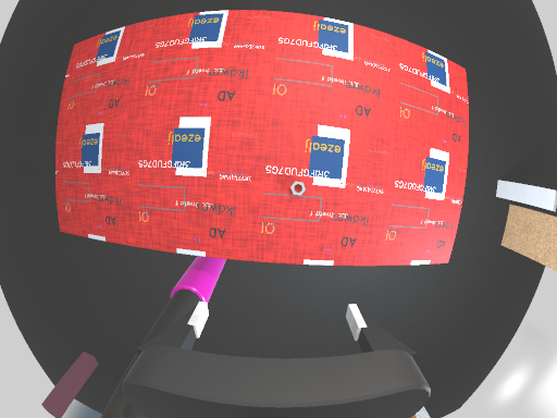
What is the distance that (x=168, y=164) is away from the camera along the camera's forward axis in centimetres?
42.1

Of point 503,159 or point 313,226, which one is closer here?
point 313,226

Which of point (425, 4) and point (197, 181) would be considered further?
point (425, 4)

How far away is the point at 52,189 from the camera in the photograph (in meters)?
1.237

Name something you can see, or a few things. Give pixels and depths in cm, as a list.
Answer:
- nut (300, 192): 42.9 cm

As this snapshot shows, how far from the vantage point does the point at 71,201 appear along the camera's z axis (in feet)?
1.391

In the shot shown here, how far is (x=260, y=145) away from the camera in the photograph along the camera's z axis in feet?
1.383

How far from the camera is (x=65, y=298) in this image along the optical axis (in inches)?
57.03

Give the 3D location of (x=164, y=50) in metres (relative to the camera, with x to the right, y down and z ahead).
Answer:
(-0.252, -0.351, 0.368)

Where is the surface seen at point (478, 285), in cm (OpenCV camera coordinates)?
(205.3, 78.9, 157.3)

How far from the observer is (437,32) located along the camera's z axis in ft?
3.593

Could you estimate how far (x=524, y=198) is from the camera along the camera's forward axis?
1.041 m

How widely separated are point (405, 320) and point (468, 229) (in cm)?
96.0

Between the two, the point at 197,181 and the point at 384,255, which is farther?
the point at 384,255

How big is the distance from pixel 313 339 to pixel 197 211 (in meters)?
1.574

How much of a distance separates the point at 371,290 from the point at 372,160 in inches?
53.19

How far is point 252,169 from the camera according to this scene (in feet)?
1.412

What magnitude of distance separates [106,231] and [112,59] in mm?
432
